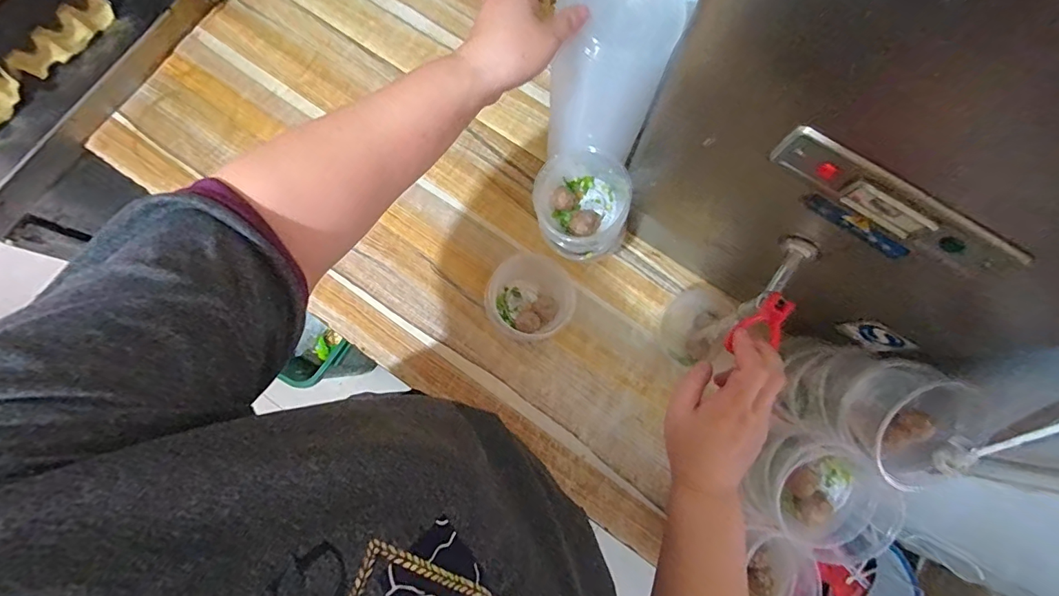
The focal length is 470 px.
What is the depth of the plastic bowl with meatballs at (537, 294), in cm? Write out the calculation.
Opposite edges: (484, 297), (576, 297)
Real size ≈ 12.8 cm
Apparent size = 576 − 484 = 92 px
Distance = focal length × real size / apparent size = 470 × 12.8 / 92 = 65.4 cm
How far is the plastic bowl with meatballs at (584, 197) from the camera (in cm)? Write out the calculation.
Opposite edges: (581, 150), (581, 260)
Real size ≈ 13.8 cm
Apparent size = 260 − 150 = 110 px
Distance = focal length × real size / apparent size = 470 × 13.8 / 110 = 59.0 cm
